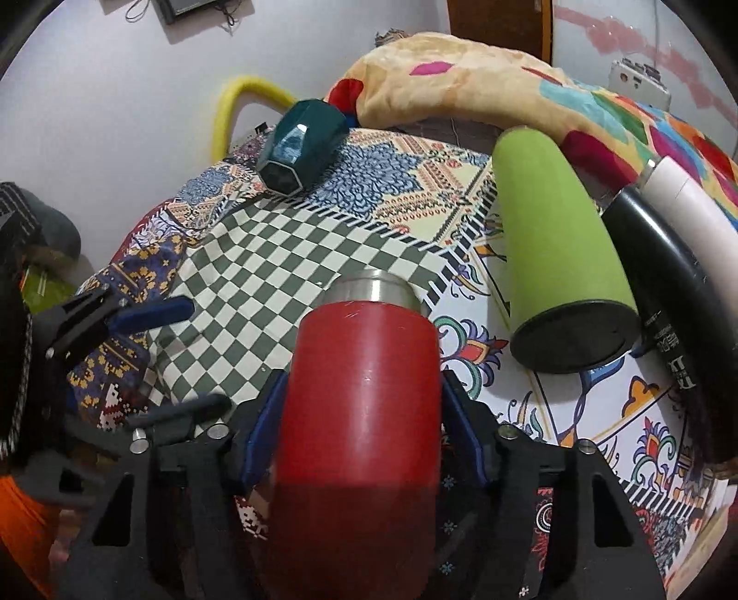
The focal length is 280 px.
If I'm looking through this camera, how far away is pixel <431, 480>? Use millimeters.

Around 76 mm.

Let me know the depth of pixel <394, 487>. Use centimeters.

It's about 6.7 cm away.

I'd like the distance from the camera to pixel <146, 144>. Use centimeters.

It's roughly 71.8 cm from the lens.

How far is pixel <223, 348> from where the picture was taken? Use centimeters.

The depth is 16.9 cm.

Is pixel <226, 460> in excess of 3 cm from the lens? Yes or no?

yes

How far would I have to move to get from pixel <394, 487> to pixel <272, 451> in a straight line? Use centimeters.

approx 4.3 cm

